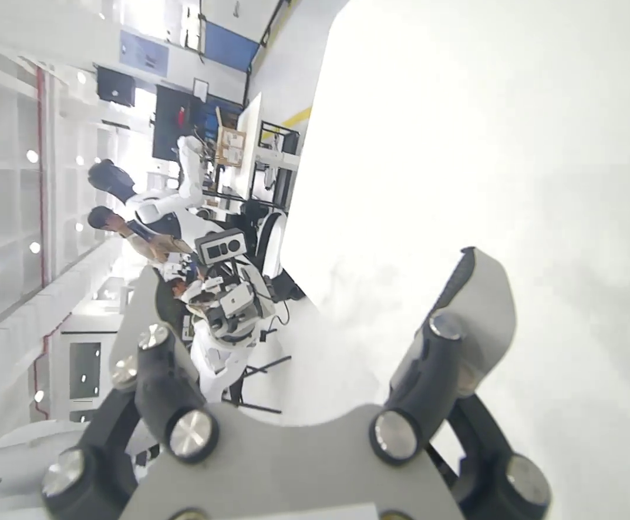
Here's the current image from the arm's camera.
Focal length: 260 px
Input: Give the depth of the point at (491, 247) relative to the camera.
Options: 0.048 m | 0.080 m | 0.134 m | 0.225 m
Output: 0.225 m
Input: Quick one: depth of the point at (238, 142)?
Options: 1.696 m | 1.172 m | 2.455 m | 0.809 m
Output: 1.696 m
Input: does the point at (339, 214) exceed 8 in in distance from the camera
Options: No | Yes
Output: Yes
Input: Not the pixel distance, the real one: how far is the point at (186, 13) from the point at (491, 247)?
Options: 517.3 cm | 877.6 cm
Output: 517.3 cm
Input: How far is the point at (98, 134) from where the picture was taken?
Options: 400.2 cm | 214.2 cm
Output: 400.2 cm
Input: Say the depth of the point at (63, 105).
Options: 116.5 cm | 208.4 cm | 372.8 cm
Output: 372.8 cm
